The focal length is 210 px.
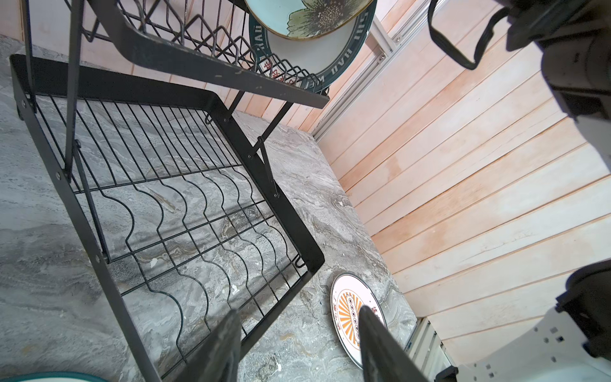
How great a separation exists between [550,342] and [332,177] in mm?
593

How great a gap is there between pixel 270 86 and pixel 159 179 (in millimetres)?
242

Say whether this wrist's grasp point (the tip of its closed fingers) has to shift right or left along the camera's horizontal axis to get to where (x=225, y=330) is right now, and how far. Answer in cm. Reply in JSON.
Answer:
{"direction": "left", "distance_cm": 2.6}

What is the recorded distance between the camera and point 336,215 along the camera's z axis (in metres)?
0.653

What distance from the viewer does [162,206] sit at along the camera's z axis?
0.328 m

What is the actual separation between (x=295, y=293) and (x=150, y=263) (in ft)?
0.666

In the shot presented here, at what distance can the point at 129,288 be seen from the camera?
0.253 m

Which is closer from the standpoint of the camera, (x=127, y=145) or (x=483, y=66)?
(x=127, y=145)

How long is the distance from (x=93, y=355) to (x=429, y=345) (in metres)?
0.734

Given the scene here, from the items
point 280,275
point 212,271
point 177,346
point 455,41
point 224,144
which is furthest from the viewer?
point 455,41

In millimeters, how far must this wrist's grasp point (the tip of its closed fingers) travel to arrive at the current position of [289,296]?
250

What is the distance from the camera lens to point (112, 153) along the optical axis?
321 mm

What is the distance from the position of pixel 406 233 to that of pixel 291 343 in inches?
21.05

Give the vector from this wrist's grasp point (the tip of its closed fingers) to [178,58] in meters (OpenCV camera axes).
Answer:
(-0.076, -0.133, 0.042)

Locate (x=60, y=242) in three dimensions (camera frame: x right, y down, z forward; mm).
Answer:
(-266, 46, 237)

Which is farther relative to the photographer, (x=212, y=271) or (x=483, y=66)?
(x=483, y=66)

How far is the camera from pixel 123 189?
0.305m

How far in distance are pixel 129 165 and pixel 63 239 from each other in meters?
0.125

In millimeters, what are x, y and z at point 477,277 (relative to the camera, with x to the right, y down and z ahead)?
(505, 213, 603)

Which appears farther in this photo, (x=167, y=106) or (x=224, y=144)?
(x=224, y=144)

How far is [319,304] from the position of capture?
16.75 inches

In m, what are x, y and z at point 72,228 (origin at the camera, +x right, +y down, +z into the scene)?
(-0.265, 0.034, 0.249)

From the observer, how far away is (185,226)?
1.066 ft

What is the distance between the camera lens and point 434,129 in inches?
26.13

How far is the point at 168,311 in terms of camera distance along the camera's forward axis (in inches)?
10.42

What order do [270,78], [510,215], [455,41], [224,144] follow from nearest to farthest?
[270,78]
[224,144]
[510,215]
[455,41]

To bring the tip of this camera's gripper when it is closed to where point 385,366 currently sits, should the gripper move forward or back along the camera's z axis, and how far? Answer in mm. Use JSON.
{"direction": "back", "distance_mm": 30}
